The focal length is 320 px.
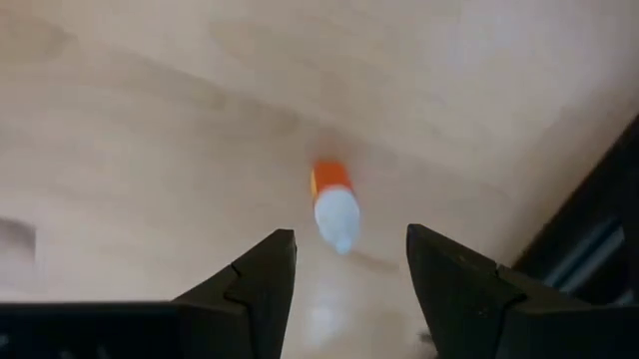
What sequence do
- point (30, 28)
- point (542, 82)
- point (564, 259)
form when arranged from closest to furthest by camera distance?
point (30, 28)
point (542, 82)
point (564, 259)

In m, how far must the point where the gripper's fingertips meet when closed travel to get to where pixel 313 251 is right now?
0.061

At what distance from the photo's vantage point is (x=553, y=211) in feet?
0.544

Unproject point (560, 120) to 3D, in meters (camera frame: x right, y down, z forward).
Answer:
(0.109, -0.028, 0.145)

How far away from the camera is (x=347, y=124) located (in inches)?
5.47

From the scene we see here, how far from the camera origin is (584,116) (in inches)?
5.70

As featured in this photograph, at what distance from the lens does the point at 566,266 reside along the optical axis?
0.517ft

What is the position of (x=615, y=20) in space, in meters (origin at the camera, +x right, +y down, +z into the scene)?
(0.118, -0.065, 0.128)

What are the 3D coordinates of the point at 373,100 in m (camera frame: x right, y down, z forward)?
(0.022, -0.034, 0.135)

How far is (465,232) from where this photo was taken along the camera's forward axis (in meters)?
0.166

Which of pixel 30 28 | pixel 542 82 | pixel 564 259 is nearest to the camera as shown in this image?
pixel 30 28

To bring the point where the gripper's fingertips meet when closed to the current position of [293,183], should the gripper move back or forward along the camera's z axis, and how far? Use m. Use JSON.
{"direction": "forward", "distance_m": 0.040}

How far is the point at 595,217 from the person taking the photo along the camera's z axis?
15.2 cm

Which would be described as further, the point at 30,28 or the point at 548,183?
the point at 548,183

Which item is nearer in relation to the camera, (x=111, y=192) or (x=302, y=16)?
(x=302, y=16)

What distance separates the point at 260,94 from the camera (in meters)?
0.131

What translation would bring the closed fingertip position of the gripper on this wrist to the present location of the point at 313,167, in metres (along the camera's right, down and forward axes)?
(-0.014, -0.025, 0.037)

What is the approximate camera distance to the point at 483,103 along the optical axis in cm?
13.9

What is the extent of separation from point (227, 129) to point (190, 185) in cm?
3.3

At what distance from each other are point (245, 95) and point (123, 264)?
108 millimetres

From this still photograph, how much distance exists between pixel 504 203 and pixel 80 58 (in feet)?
0.649

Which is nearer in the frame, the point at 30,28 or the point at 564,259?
the point at 30,28

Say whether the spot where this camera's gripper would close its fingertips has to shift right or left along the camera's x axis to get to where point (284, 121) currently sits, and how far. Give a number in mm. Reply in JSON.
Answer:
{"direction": "left", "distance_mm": 27}

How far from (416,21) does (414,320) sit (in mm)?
160

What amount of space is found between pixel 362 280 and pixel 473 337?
4.34 inches

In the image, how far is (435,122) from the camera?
0.463 feet
